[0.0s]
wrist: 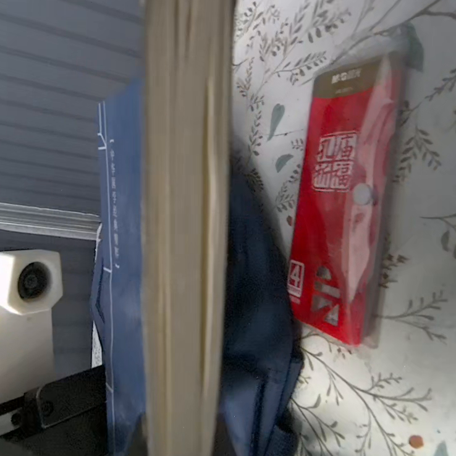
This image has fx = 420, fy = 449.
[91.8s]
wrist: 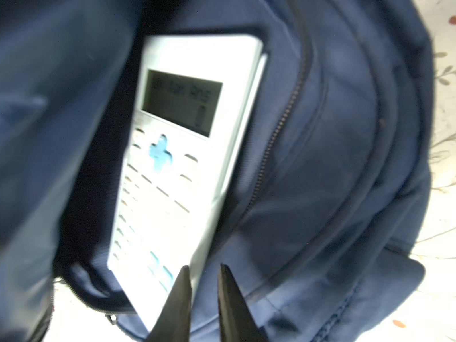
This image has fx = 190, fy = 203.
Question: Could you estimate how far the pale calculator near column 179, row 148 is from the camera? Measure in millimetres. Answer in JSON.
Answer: {"estimate_mm": 110}

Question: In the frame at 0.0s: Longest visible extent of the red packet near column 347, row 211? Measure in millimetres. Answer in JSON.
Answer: {"estimate_mm": 163}

